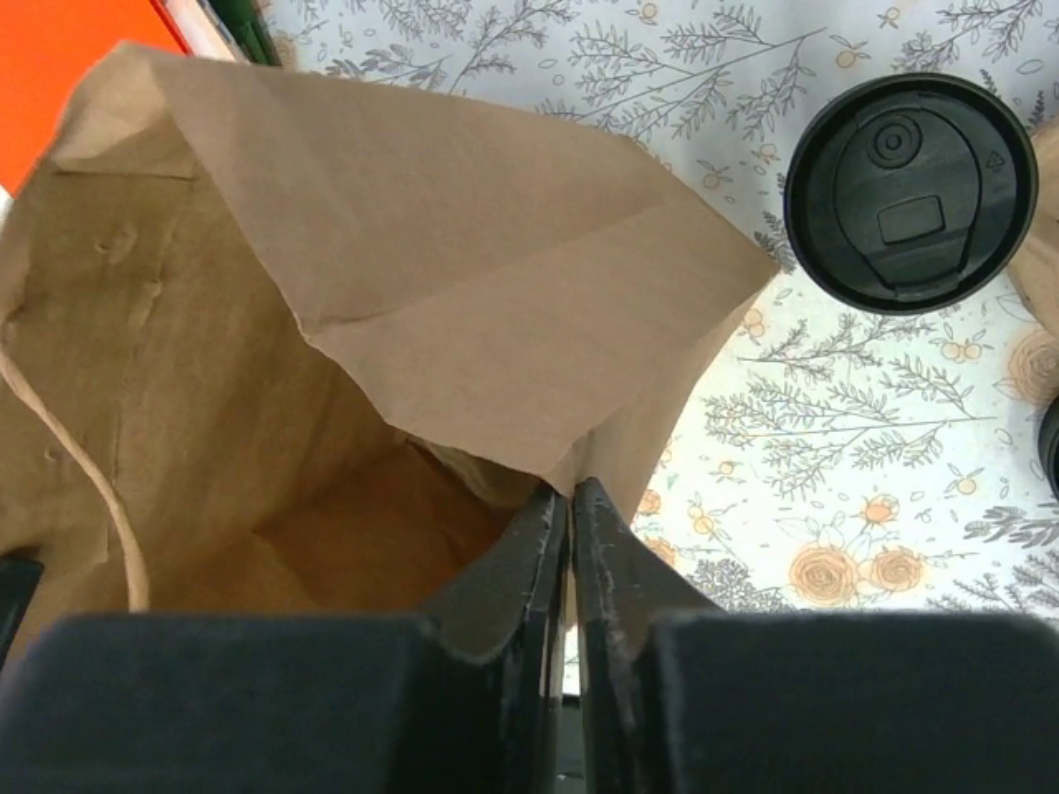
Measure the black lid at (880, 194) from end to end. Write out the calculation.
True size ≈ 8.8 cm
Opposite edges: (785, 194), (1036, 194)
Apparent size = 1036 - 785 = 251 px
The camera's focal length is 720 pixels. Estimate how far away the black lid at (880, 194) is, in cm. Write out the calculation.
Distance = focal length · true size / apparent size = 720 · 8.8 / 251 = 25.2 cm
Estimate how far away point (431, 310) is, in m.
0.155
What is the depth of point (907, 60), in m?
0.352
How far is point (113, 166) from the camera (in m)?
0.166
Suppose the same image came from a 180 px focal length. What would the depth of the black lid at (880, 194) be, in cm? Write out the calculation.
Distance = focal length · true size / apparent size = 180 · 8.8 / 251 = 6.3 cm
